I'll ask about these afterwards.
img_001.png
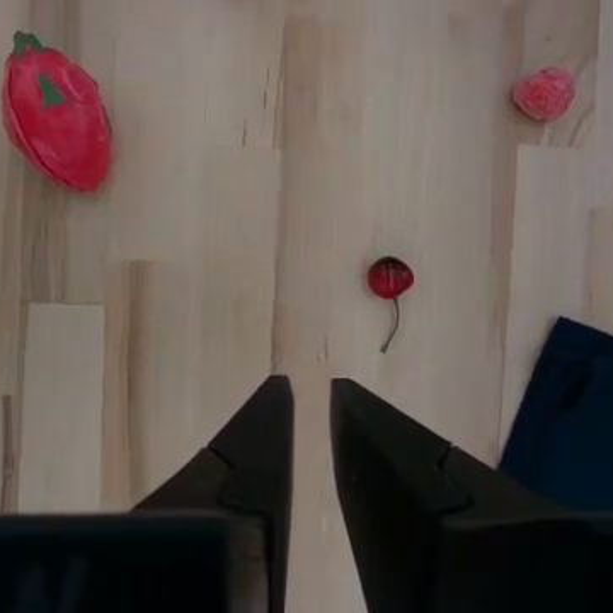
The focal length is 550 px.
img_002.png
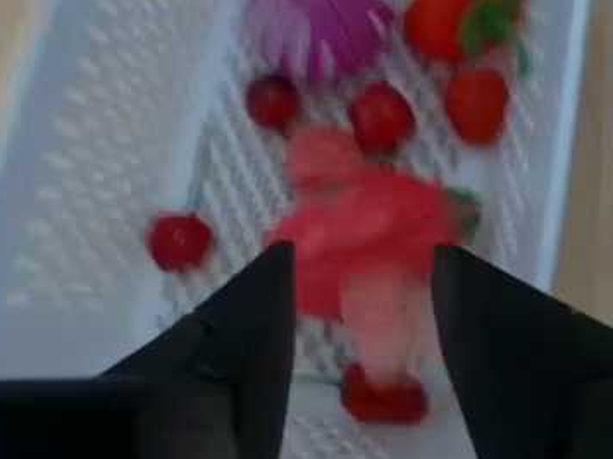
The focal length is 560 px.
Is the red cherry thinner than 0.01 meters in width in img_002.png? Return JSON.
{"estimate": false}
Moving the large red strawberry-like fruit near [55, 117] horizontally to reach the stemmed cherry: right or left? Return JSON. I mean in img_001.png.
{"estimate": "right"}
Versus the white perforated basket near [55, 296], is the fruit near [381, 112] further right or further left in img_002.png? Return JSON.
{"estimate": "right"}
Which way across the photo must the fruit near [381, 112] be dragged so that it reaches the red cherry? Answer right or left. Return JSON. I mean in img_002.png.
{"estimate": "left"}
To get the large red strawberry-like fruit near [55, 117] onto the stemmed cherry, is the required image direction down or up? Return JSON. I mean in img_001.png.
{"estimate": "down"}
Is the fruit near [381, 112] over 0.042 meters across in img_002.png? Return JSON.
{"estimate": false}
